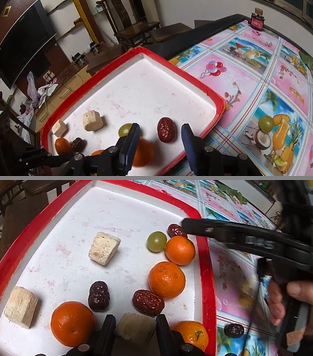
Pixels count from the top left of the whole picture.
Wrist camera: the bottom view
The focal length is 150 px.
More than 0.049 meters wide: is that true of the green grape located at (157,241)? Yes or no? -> no
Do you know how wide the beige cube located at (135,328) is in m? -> Just about 0.027 meters.
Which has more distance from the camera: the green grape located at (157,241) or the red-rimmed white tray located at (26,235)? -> The green grape, it's more distant.
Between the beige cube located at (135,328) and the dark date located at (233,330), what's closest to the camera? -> That's the beige cube.
